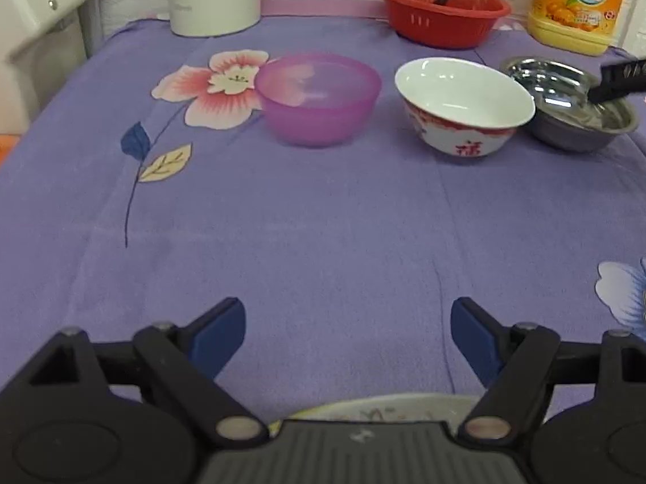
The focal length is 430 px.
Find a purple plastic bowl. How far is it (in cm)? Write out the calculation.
Location: (316, 112)
Opposite edges: (260, 99), (376, 99)
Size in the image = 376 - 260 = 116 px
Physical size ~ 8.4 cm
Distance = focal length * physical size / size in the image = 430 * 8.4 / 116 = 31.1 cm
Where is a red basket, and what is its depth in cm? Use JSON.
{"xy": [455, 25], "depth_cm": 47.5}
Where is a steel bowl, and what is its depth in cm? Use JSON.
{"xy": [568, 122], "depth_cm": 31.8}
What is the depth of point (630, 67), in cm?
26.6
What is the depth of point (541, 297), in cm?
23.9
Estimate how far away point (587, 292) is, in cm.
24.4
